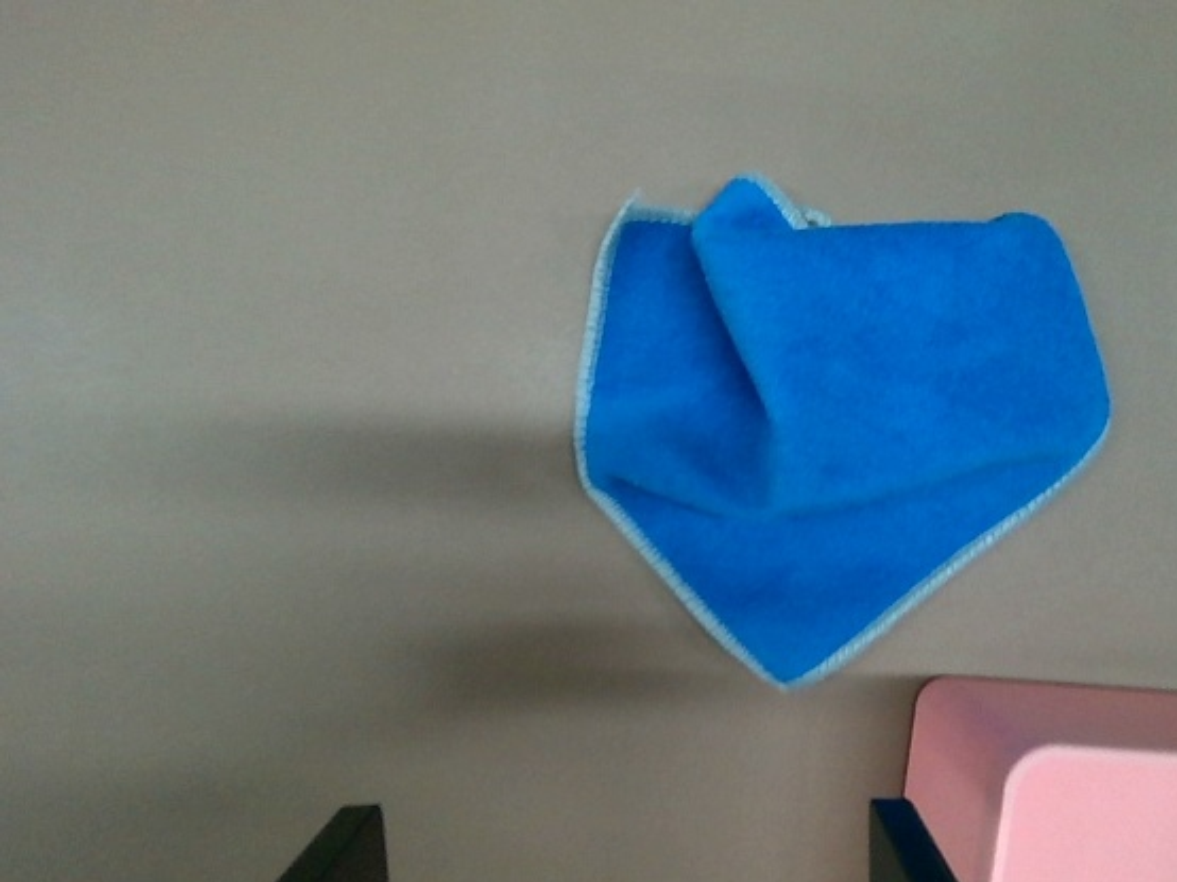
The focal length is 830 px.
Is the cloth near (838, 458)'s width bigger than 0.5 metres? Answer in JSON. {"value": false}
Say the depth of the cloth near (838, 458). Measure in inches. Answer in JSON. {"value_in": 11.5}
